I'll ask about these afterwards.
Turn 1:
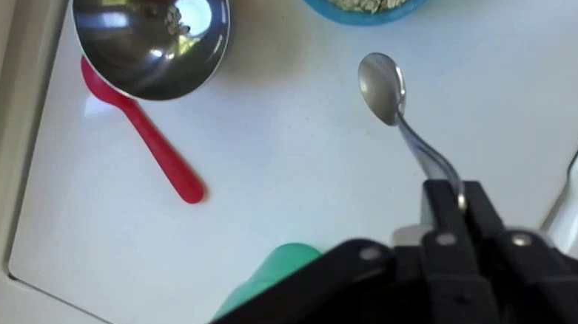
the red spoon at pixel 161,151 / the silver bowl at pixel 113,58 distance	9 cm.
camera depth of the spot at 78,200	52 cm.
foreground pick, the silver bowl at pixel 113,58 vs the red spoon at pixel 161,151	The silver bowl.
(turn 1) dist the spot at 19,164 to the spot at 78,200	6 cm.
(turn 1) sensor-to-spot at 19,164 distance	53 cm.
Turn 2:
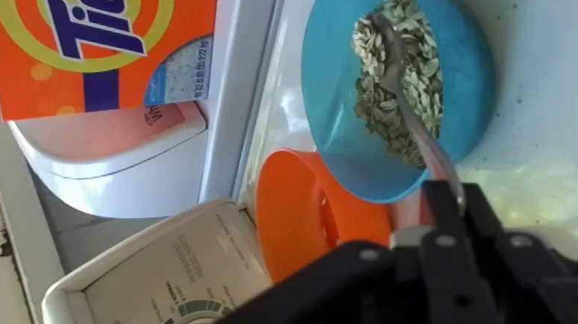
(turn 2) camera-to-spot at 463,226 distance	13 cm.
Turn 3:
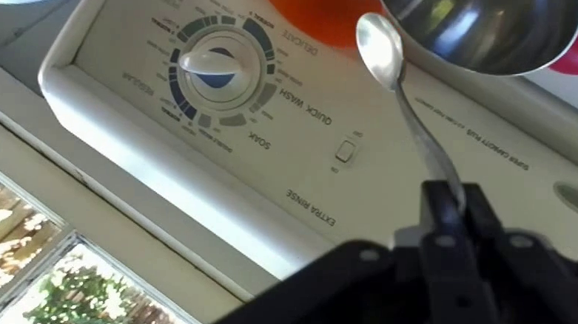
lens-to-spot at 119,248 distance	67 cm.
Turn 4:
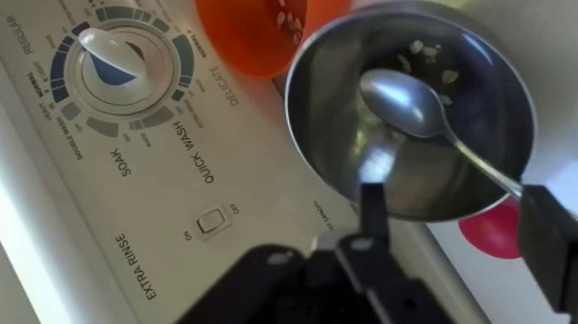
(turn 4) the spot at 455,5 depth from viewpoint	29 cm.
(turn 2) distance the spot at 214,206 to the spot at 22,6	22 cm.
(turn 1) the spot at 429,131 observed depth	43 cm.
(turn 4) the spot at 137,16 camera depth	39 cm.
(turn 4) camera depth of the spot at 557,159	26 cm.
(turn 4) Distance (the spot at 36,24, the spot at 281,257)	33 cm.
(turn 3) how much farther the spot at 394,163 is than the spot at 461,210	26 cm.
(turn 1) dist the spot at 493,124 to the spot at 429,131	5 cm.
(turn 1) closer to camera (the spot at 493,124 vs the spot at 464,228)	The spot at 464,228.
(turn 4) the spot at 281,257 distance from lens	12 cm.
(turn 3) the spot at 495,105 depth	39 cm.
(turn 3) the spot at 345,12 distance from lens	42 cm.
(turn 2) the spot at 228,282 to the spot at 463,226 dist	35 cm.
